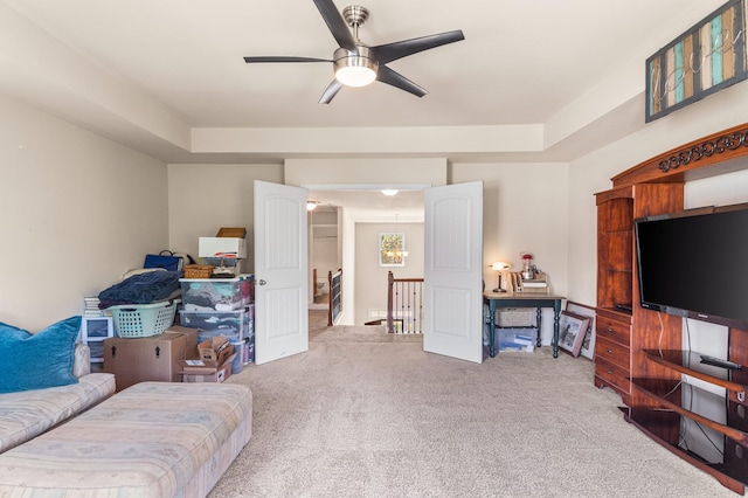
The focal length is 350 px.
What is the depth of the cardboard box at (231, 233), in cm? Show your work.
Endpoints: (217, 232), (246, 233)
Real size ≈ 36.7 cm
Size in pixels = √((246 - 217)² + (233 - 232)²) = 29 px
Depth = focal length · real size / size in pixels = 350 · 36.7 / 29 = 442.9 cm
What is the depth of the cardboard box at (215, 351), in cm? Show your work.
Endpoints: (197, 351), (233, 351)
Real size ≈ 34.2 cm
Size in pixels = 233 - 197 = 36 px
Depth = focal length · real size / size in pixels = 350 · 34.2 / 36 = 332.5 cm
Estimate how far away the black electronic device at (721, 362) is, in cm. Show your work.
Endpoints: (700, 358), (743, 368)
Real size ≈ 27.7 cm
Size in pixels = √((743 - 700)² + (368 - 358)²) = 44 px
Depth = focal length · real size / size in pixels = 350 · 27.7 / 44 = 220.3 cm
